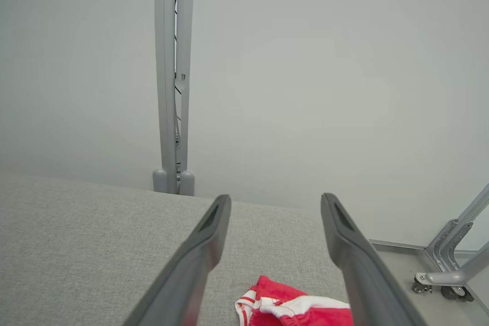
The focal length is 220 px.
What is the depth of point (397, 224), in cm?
74.9
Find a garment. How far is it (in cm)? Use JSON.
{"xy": [267, 311], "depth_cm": 19.4}
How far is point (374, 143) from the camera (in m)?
0.589
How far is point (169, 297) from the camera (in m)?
0.060
